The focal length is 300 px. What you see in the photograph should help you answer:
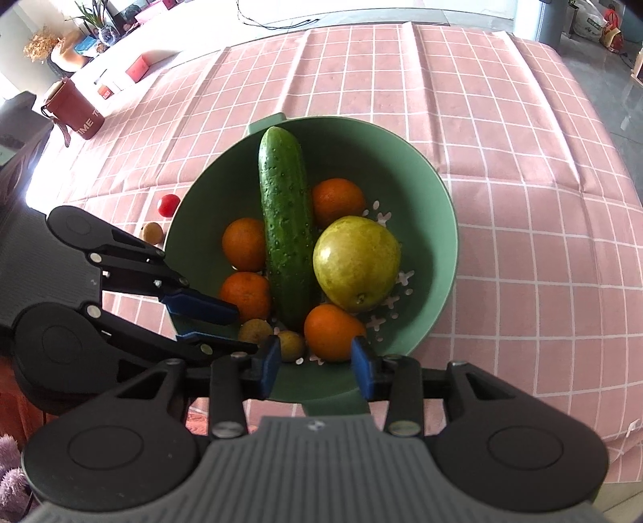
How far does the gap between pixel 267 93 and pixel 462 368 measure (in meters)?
0.407

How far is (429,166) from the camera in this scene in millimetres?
172

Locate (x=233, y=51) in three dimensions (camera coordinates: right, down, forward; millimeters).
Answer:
(-158, -415, 444)

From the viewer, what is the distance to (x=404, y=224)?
230 mm

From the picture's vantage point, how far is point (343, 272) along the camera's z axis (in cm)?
18.7

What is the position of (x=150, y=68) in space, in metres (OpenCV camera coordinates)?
(-1.137, -1.383, 1.475)

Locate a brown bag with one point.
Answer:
(74,111)

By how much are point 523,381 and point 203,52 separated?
6.391ft

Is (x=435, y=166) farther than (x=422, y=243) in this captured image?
Yes

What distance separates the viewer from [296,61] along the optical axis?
37.5 centimetres

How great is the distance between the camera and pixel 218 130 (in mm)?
358

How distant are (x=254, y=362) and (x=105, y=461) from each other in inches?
2.67

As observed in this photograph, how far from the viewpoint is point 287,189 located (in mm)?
209

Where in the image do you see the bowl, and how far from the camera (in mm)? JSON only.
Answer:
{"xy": [422, 193], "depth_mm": 193}

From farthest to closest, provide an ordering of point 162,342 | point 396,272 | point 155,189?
point 155,189
point 396,272
point 162,342

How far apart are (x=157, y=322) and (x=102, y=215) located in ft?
0.749

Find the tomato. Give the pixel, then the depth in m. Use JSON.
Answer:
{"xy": [168, 204], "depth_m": 0.306}

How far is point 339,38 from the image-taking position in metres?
0.382

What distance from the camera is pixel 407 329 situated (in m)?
0.189

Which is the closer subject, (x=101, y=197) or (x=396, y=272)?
(x=396, y=272)
